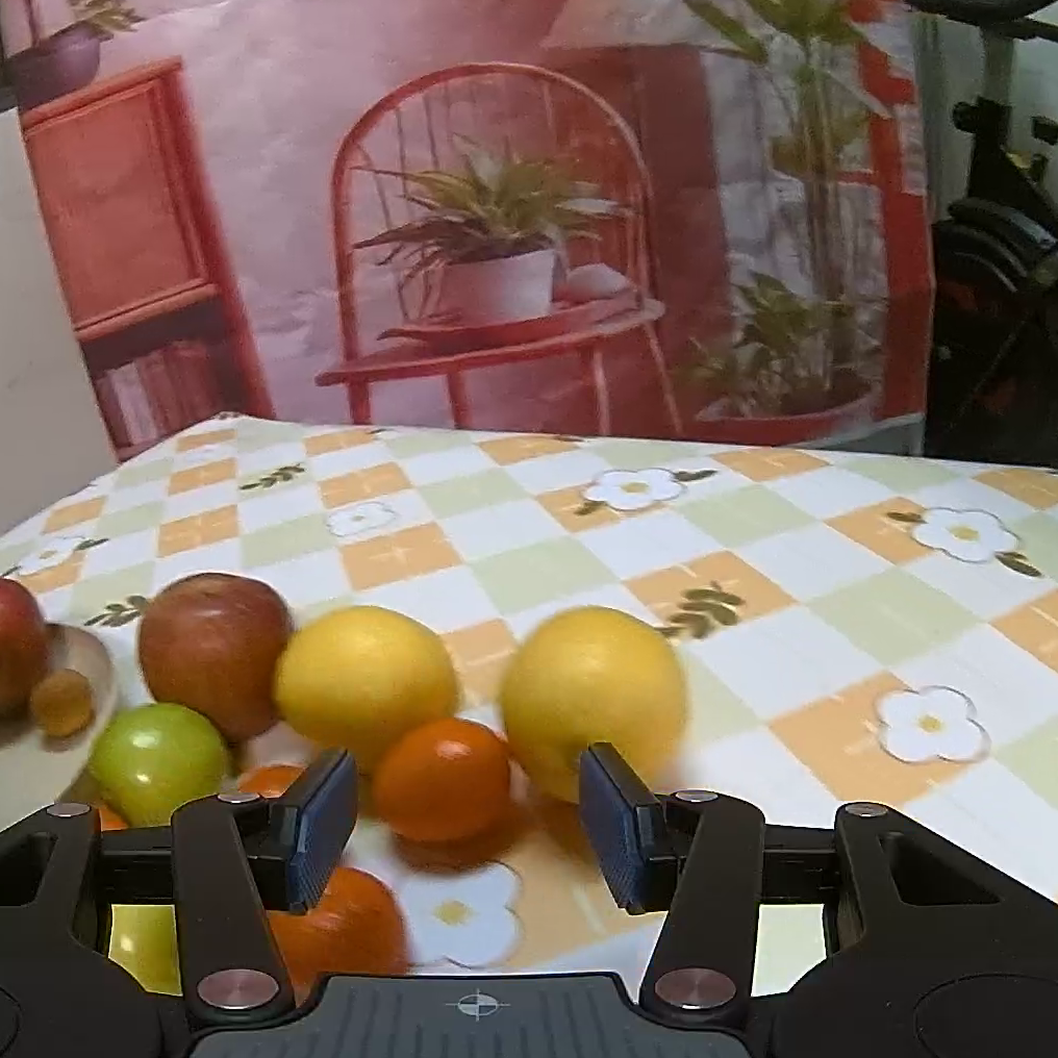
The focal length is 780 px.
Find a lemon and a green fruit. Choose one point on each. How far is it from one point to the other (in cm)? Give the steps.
Lemon: at (594, 701), depth ≈ 20.3 cm
Green fruit: at (156, 763), depth ≈ 22.8 cm
Gap across the image ≈ 13.5 cm
Depth gap = 22.8 - 20.3 = 2.5 cm
Total distance = √(gap across the image² + depth gap²) = √(13.5² + 2.5²) = 13.7 cm
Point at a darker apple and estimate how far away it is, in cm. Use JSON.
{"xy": [213, 649], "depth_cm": 26.1}
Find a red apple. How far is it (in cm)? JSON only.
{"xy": [10, 638], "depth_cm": 29.9}
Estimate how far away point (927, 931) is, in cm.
5.8
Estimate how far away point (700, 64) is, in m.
0.84
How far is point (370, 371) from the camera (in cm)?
94.9
